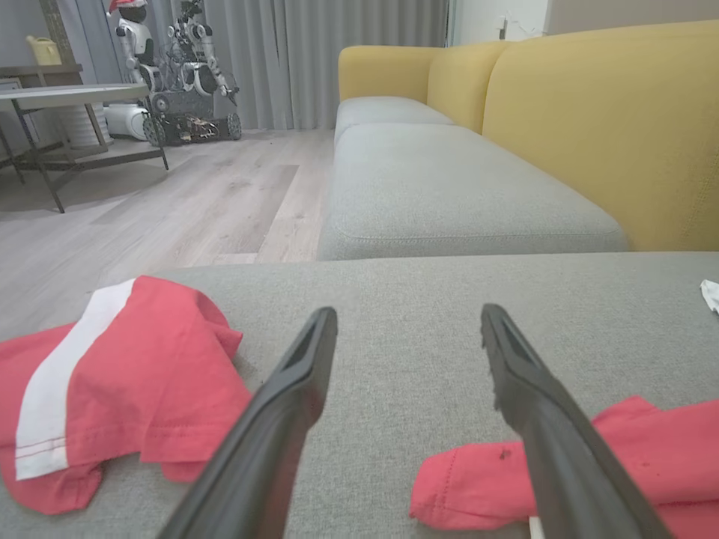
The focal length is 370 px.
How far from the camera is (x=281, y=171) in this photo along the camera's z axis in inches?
89.10

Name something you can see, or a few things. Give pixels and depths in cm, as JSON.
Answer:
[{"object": "seat", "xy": [437, 195], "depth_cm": 67.8}, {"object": "backrest", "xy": [676, 128], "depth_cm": 54.6}]

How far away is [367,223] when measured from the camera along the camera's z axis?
62.1 cm

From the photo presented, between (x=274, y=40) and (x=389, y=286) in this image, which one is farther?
(x=274, y=40)

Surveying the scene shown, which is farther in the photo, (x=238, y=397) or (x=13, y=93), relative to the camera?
(x=13, y=93)

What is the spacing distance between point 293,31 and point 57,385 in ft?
12.163

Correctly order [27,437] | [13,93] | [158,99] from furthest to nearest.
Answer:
[158,99], [13,93], [27,437]

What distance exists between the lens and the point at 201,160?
2502mm

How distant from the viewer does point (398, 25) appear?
3.239 metres

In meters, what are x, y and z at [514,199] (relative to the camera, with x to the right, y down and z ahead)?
(0.289, -0.131, 0.658)

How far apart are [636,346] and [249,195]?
1806 mm

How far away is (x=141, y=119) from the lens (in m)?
2.952

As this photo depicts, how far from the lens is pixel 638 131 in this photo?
2.065ft

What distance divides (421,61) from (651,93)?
220.0cm

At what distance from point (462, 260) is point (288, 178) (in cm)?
182.5

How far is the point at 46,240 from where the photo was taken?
1.453 metres

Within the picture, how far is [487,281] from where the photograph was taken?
1.232 ft

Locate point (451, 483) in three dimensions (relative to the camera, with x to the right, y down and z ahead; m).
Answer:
(0.046, 0.108, 0.174)
